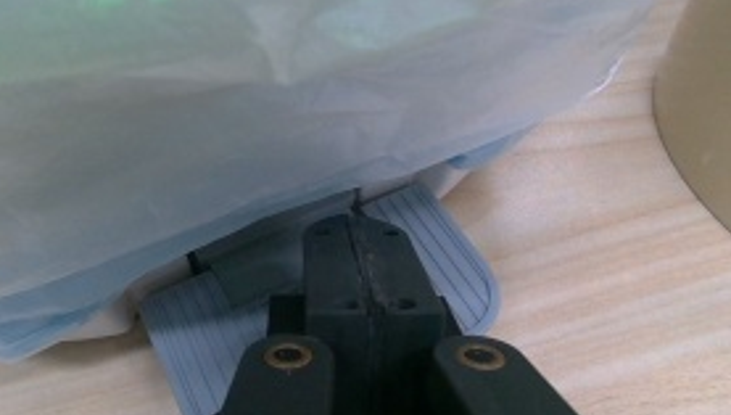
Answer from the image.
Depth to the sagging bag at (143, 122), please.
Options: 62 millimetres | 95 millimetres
62 millimetres
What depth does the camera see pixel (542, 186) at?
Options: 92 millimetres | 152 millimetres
152 millimetres
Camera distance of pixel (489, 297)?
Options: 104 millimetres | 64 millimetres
104 millimetres
